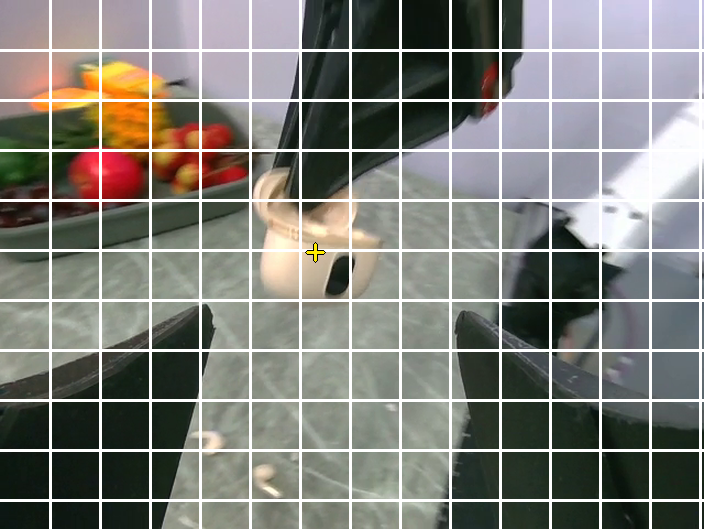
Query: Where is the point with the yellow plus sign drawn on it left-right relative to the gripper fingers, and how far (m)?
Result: 0.007 m left
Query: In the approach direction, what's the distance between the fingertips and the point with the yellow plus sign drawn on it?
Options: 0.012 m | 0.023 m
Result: 0.023 m
